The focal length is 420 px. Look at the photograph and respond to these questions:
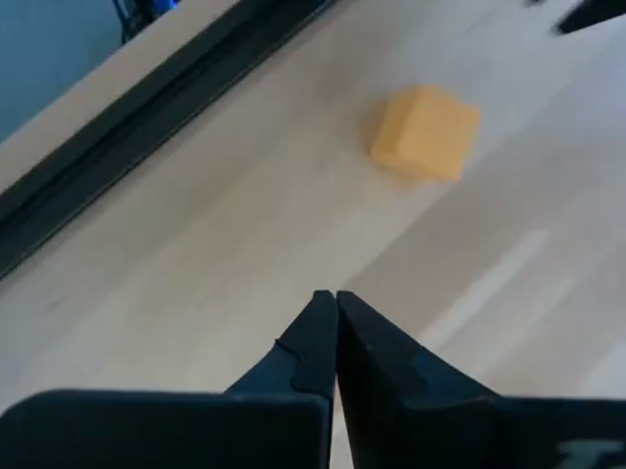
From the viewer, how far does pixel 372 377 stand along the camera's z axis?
69 mm

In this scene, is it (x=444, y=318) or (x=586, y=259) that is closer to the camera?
(x=444, y=318)

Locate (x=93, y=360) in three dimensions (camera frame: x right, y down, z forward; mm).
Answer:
(-94, 54, 174)

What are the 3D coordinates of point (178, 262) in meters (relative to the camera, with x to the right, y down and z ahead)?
(-0.058, 0.012, 0.179)

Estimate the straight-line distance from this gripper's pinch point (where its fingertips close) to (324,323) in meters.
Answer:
0.025

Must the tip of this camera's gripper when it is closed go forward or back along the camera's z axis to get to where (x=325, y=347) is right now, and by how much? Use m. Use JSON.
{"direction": "back", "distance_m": 0.036}

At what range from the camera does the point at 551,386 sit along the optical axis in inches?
9.56

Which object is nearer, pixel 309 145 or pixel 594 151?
pixel 309 145

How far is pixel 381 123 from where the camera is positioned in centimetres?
19.6

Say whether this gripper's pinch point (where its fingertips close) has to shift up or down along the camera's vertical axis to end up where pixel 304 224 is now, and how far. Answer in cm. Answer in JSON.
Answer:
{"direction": "up", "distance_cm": 2.5}

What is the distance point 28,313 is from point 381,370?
0.161m

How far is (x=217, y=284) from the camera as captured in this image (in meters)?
0.185

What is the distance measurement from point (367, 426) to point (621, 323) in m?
0.248

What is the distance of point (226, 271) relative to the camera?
186mm

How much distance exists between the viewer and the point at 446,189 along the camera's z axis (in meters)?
0.210

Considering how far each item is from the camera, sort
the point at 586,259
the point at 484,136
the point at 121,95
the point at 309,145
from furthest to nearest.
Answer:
the point at 586,259
the point at 484,136
the point at 309,145
the point at 121,95

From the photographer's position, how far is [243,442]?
0.115 ft

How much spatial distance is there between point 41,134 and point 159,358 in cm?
10.2

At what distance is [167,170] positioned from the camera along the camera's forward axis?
0.570ft

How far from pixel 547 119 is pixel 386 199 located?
3.84 inches

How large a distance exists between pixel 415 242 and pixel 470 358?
72 millimetres

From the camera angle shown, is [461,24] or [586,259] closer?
[461,24]

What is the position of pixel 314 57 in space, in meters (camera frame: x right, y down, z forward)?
(0.001, -0.077, 0.185)

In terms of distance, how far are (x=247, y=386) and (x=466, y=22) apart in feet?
0.672

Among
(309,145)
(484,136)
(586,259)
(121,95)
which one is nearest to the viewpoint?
(121,95)

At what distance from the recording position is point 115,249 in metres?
0.172

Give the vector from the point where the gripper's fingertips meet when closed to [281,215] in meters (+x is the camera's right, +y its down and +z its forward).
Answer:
(-0.020, -0.029, 0.080)
